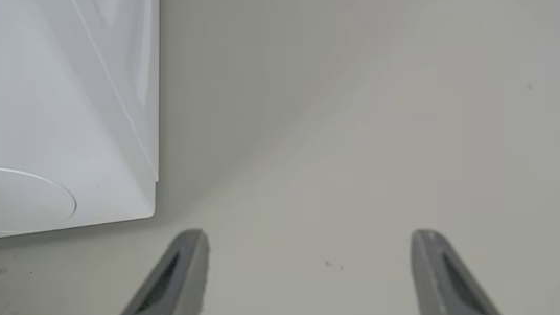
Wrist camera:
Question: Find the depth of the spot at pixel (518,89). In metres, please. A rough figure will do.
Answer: 0.61 m

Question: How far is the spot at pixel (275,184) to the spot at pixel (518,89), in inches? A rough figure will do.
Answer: 12 in

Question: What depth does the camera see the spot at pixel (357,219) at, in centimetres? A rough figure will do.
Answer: 52 cm

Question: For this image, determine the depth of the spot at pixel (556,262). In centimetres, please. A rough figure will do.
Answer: 48 cm

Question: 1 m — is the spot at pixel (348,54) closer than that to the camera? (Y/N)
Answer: Y

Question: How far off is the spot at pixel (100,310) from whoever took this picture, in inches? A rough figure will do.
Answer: 19 in

